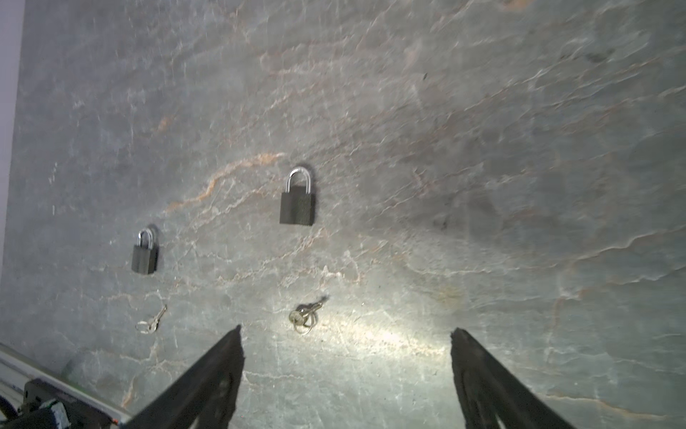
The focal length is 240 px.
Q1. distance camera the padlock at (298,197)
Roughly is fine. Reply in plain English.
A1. The padlock at (298,197) has a depth from the camera of 0.22 m.

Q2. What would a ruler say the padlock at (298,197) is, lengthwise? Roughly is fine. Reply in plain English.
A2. The longest visible dimension of the padlock at (298,197) is 0.05 m.

